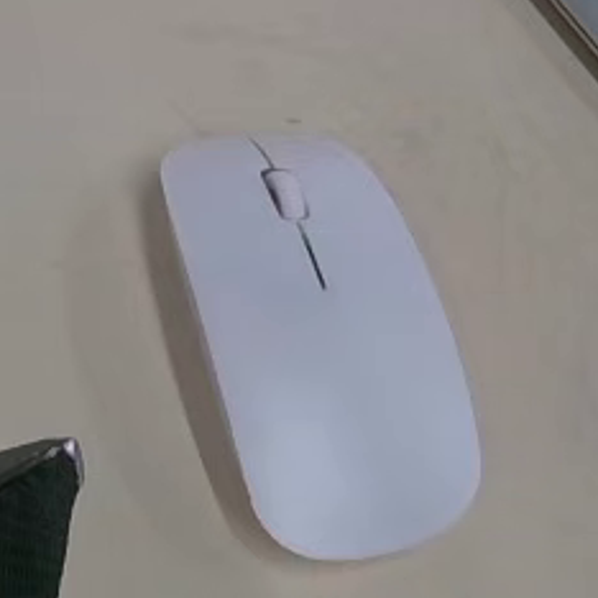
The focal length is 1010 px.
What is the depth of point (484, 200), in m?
0.272
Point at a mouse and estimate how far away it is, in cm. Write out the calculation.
Pixel: (320, 343)
Edge pixels: (209, 371), (443, 305)
Span in the image = √((443 - 209)² + (371 - 305)²) = 243 px
Real span ≈ 5.6 cm
Depth = focal length × real span / span in the image = 1010 × 5.6 / 243 = 23.3 cm
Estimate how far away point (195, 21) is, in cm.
28.3
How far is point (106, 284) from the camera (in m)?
0.227
